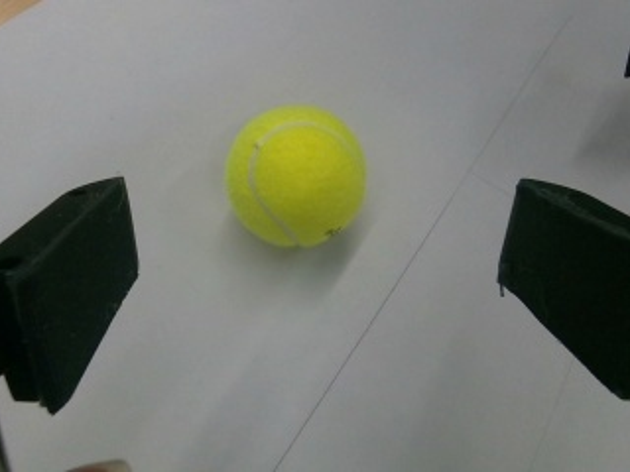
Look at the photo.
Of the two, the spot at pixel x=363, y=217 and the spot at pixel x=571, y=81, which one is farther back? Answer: Of the spot at pixel x=363, y=217 and the spot at pixel x=571, y=81, the more distant from the viewpoint is the spot at pixel x=571, y=81.
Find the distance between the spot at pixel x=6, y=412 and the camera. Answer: Measured from the camera, the spot at pixel x=6, y=412 is 6.7 in away.
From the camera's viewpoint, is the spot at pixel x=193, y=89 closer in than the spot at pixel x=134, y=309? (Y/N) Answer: N
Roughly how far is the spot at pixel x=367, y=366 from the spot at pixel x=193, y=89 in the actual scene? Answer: The spot at pixel x=367, y=366 and the spot at pixel x=193, y=89 sit about 7.6 in from each other.
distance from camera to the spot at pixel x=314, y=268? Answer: In this image, the depth of the spot at pixel x=314, y=268 is roughly 8.7 in.
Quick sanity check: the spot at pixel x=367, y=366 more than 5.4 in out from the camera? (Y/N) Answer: Y
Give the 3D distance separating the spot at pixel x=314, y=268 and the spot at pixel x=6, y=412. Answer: From the spot at pixel x=314, y=268 to the spot at pixel x=6, y=412 it is 5.9 in.
